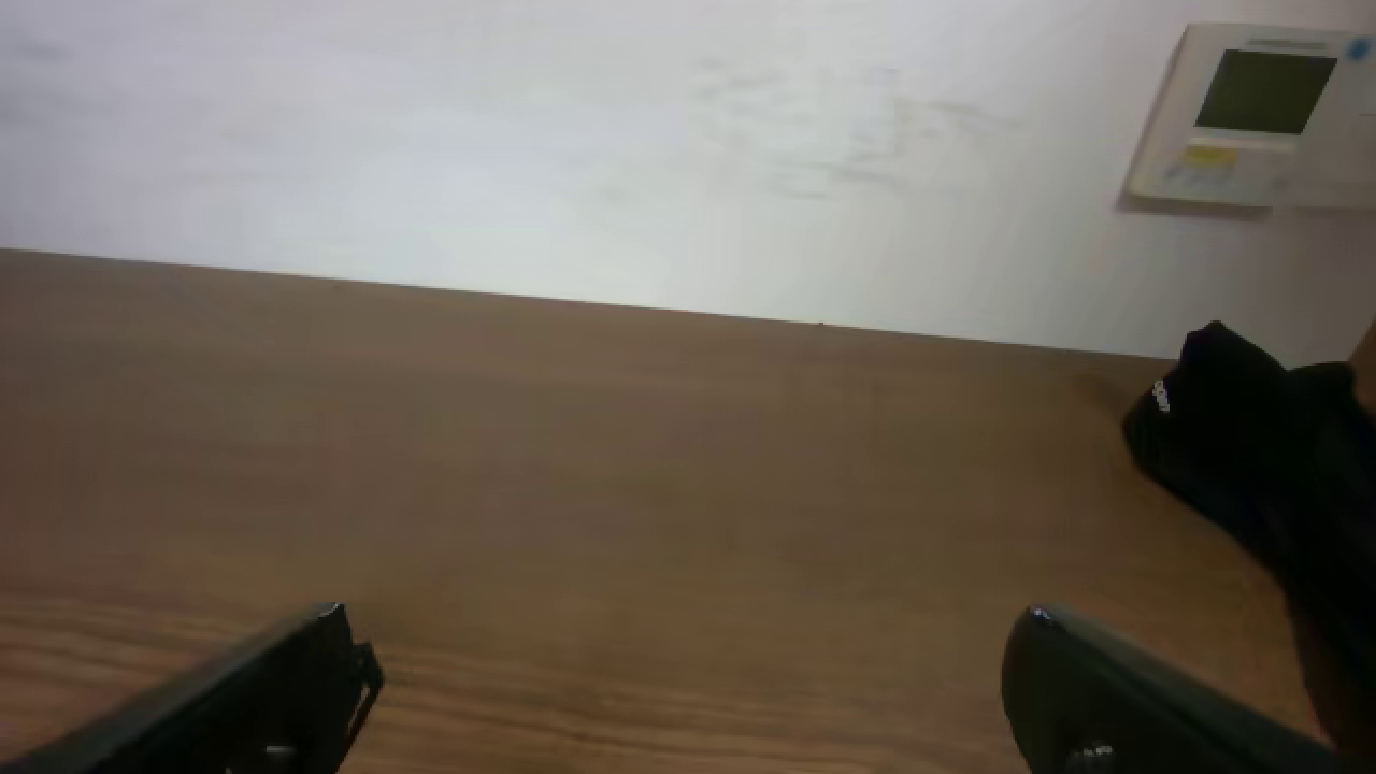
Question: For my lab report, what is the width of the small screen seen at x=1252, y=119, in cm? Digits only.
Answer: 5.6

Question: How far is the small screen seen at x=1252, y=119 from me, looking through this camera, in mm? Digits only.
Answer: 522

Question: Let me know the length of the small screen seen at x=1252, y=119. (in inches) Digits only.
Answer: 3.2

